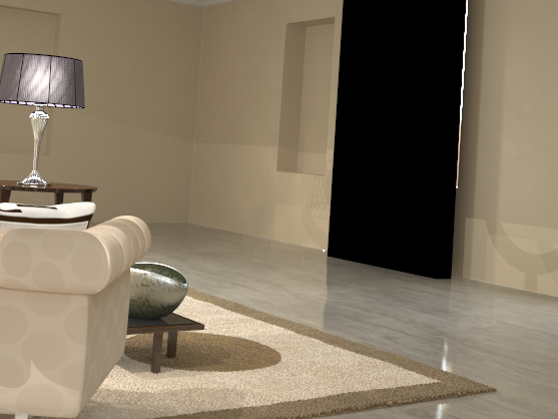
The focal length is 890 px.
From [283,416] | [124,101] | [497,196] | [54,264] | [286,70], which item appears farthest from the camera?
[124,101]

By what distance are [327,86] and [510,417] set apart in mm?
5263

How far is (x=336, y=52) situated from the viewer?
23.9ft

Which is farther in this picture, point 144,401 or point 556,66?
point 556,66

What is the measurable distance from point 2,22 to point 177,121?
199 centimetres

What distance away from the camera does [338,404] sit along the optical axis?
274cm

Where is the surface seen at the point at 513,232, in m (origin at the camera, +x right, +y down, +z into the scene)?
(1.52, 0.14, 5.80)

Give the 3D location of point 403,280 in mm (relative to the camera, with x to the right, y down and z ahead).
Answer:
(802, 450, 5823)

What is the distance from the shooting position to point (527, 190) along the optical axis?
5708mm

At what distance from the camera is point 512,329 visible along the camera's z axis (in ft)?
14.1

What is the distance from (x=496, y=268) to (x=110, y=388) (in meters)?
3.72

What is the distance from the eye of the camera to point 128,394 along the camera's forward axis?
2.69 metres

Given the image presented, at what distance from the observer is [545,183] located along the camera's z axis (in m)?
5.59

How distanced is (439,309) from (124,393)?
2.43 metres

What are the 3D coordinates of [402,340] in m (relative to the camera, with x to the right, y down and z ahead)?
(0.52, 0.55, 3.86)

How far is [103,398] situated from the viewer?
2.62 metres

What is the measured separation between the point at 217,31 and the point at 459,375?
6172mm

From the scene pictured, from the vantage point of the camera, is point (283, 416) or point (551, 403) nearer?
point (283, 416)

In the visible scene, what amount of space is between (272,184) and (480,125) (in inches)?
96.7

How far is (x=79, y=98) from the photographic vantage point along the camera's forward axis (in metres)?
4.69

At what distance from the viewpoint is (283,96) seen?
26.0 ft

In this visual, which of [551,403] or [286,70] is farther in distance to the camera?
[286,70]

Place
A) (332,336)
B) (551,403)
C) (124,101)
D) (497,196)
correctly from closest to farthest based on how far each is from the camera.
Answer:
(551,403) < (332,336) < (497,196) < (124,101)
